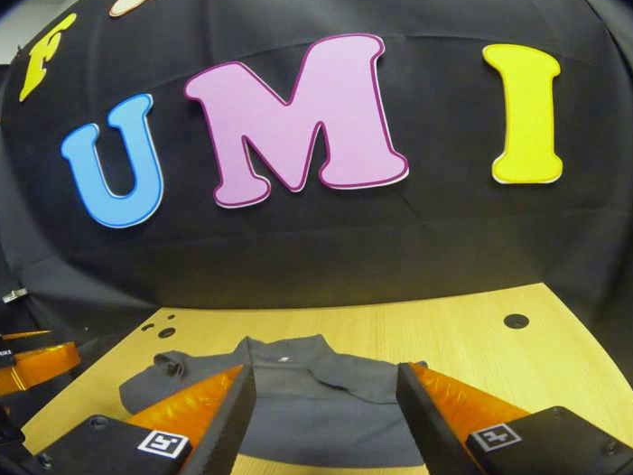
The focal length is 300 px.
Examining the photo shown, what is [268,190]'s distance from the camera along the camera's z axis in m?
0.502

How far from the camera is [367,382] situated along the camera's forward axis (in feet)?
1.301

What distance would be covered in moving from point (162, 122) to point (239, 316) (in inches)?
21.60

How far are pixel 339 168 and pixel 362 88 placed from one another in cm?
15.7

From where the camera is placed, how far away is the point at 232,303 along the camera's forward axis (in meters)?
0.708

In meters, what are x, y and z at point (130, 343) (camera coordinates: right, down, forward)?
(-0.511, 0.324, 0.623)

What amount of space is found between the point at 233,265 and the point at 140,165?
321mm

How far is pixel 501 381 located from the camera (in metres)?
0.319

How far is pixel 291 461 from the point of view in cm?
26.6

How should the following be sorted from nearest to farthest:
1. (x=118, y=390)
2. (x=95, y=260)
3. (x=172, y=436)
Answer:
(x=172, y=436) < (x=118, y=390) < (x=95, y=260)

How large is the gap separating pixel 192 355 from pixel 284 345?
0.220m

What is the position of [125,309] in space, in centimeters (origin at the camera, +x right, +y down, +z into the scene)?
(-60.9, 25.3, 74.7)

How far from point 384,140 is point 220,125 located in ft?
0.911

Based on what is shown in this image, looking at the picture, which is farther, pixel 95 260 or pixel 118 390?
pixel 95 260

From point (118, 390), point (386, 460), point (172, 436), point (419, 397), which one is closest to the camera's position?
point (172, 436)

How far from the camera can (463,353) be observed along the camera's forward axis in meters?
0.414

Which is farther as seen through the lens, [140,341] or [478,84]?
[140,341]

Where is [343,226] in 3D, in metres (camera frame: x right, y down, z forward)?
(0.050, -0.024, 0.530)

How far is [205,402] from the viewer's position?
98mm

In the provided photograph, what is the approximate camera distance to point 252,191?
507 mm

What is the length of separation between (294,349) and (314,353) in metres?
0.049

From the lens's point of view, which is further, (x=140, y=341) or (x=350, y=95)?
(x=140, y=341)

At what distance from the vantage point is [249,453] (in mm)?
282
